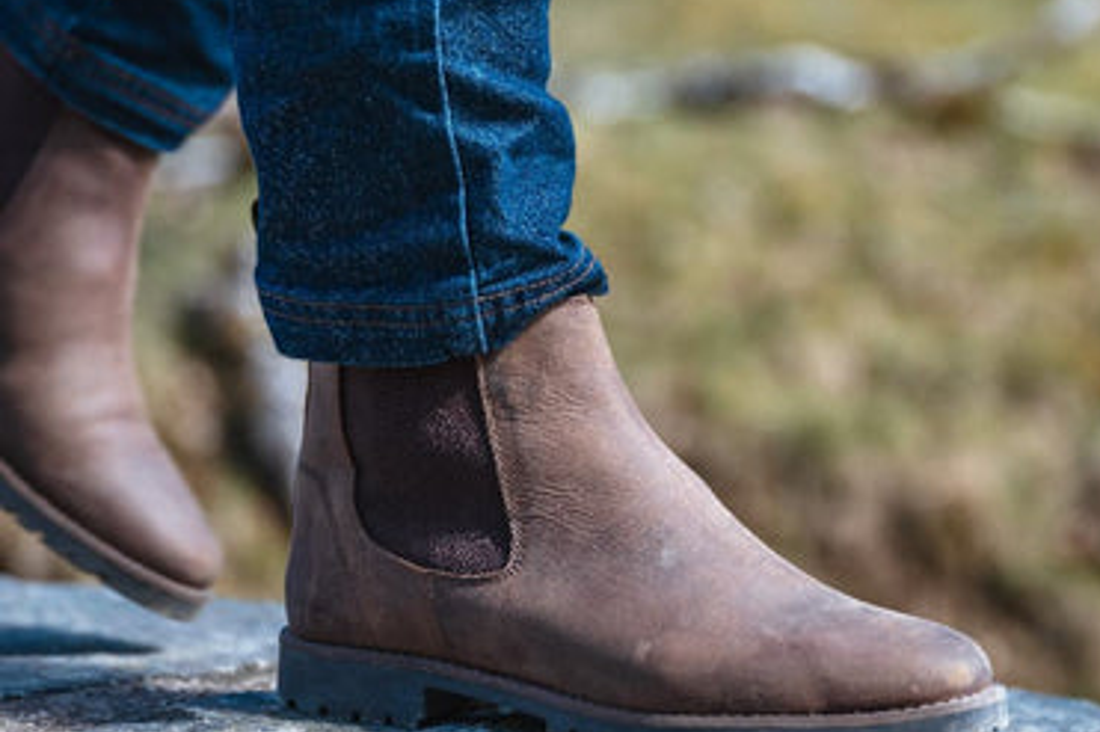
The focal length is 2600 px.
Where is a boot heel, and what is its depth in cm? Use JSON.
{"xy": [360, 686], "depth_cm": 105.1}
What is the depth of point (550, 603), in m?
1.00
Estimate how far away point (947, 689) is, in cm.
96.1
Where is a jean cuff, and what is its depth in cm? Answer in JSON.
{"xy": [422, 321], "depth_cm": 97.6}
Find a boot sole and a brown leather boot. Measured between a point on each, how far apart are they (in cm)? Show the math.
Boot sole: pixel (600, 724), depth ≈ 100.0 cm
Brown leather boot: pixel (576, 576), depth ≈ 100.4 cm
Offset in the image plane ≈ 5.7 cm
Depth offset = 100.4 − 100.0 = 0.4 cm
Total distance = √(offset in the image plane² + depth offset²) = √(5.7² + 0.4²) = 5.7 cm
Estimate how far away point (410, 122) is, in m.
0.95
